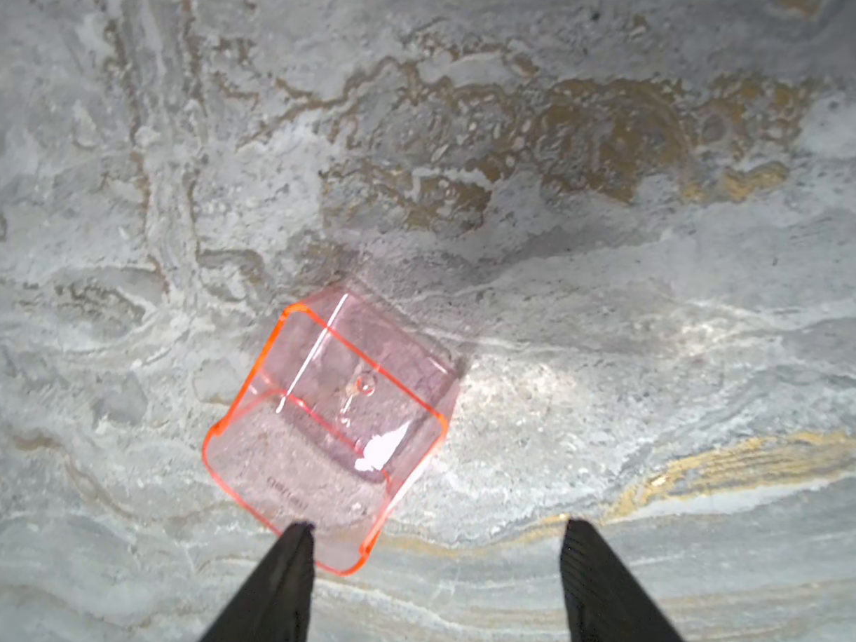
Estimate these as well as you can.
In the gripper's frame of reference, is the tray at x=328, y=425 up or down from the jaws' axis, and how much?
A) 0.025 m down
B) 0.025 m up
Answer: A
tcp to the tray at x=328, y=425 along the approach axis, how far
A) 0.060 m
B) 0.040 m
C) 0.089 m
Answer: A
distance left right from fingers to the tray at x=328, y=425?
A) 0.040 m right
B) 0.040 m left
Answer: B
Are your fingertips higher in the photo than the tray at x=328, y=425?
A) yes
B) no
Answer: B
